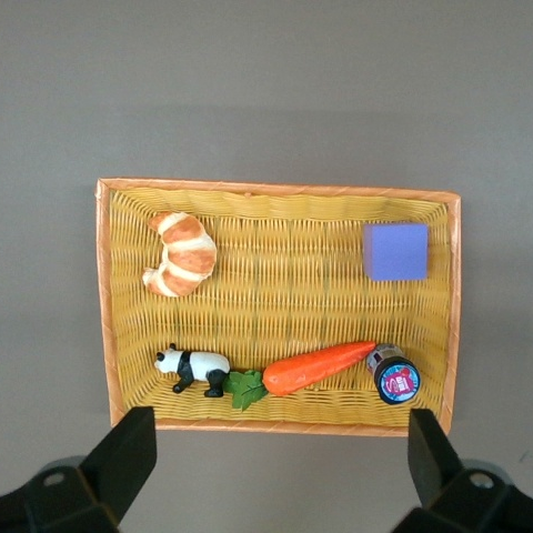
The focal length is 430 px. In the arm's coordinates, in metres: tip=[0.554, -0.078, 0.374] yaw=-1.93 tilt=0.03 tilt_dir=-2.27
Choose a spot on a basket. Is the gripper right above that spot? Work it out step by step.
Basket: pixel (289, 291)
Going straight down, the gripper lands at: (293, 292)
Offset right in the image ~ -0.005 m
Offset up in the image ~ 0.001 m
Image right, in the arm's axes = (cos(yaw), sin(yaw)) = (cos(-1.93), sin(-1.93)) = (-0.352, -0.936)
Image up, in the arm's axes = (-sin(yaw), cos(yaw)) = (0.936, -0.352)
Move = offset right * image right + offset up * image up = -0.005 * (-0.352, -0.936) + 0.001 * (0.936, -0.352) = (0.003, 0.004) m
Target = tip + move = (0.554, -0.078) + (0.003, 0.004) = (0.557, -0.074) m
Distance to move = sqrt(0.003**2 + 0.004**2) = 0.005 m
Lined up (within 0.02 m)? 0.005 < 0.02, so yes
